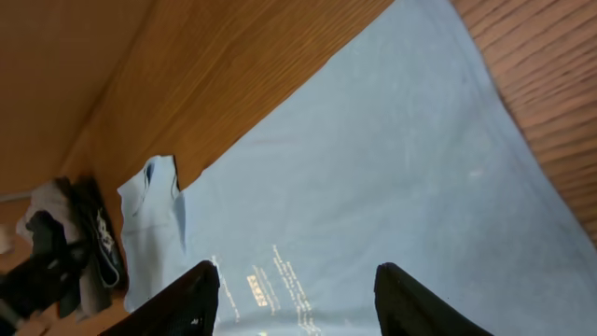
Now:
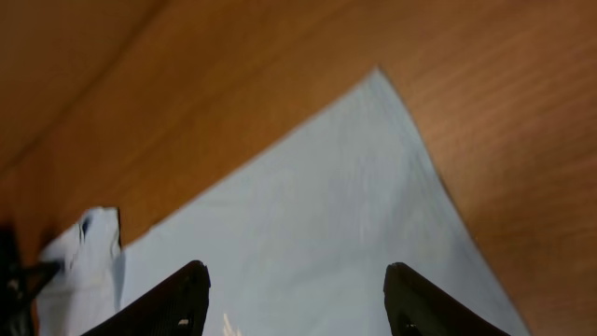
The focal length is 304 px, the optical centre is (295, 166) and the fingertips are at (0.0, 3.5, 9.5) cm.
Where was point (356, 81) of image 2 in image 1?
out of view
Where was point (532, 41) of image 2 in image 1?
out of view
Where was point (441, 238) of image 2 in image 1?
[498, 159]
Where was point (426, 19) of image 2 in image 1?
out of view
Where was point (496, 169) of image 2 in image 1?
[573, 74]
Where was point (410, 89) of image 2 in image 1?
out of view
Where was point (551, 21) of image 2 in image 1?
out of view
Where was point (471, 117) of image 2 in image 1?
[538, 13]
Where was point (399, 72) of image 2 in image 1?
out of view
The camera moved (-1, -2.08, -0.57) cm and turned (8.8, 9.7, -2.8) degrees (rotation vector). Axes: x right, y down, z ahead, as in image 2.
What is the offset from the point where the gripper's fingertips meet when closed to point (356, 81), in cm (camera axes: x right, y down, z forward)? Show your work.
Match in image 1: out of view, so can't triangulate
Depth ≈ 27.7 cm
Right of the camera = (x - centre x) · depth / focal length = (356 - 295) · 27.7 / 304 = 5.6 cm
Down from the camera = (y - centre y) · depth / focal length = (81 - 166) · 27.7 / 304 = -7.7 cm
Offset = (right, down, depth) - fingertips = (5.6, -7.7, 27.7) - (0.0, 3.5, 9.5) = (5.6, -11.2, 18.2) cm
Between the fingers? no
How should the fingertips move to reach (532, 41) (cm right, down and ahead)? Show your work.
Match in image 1: out of view, so can't triangulate
Depth ≈ 21.7 cm
Right of the camera ≈ 17.1 cm
Down from the camera ≈ -9.1 cm
Offset = (right, down, depth) - fingertips = (17.1, -9.1, 21.7) - (0.0, 3.5, 9.5) = (17.1, -12.6, 12.2) cm
Between the fingers? no
